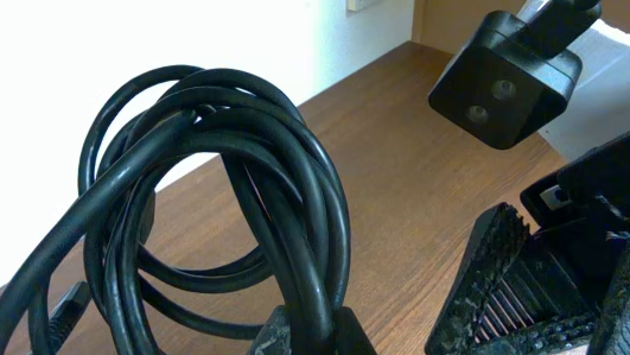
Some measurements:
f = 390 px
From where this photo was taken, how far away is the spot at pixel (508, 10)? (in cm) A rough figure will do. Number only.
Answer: 76
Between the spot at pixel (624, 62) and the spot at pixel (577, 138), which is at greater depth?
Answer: spot at pixel (577, 138)
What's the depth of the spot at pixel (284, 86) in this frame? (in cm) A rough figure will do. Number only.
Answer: 72
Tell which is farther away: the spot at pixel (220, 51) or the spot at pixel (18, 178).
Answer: spot at pixel (220, 51)
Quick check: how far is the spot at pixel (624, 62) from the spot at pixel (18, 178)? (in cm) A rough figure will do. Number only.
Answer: 58
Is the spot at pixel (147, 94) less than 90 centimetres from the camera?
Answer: Yes.
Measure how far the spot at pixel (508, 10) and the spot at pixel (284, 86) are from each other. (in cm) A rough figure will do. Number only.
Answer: 47
